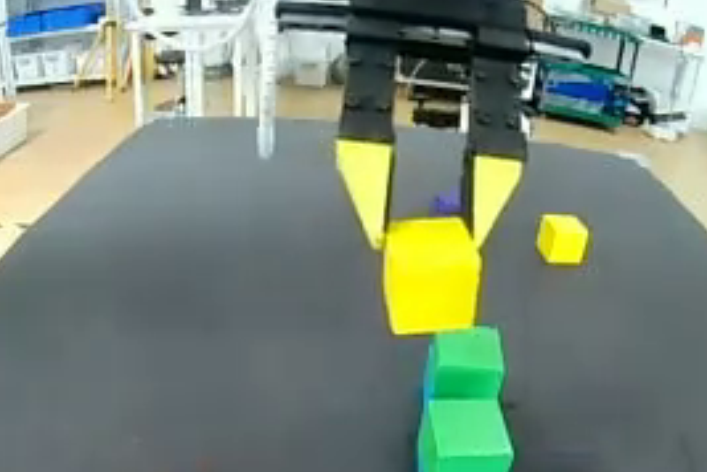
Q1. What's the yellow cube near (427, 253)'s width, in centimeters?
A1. 3.3 centimeters.

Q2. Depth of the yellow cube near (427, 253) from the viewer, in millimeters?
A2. 189 millimeters.

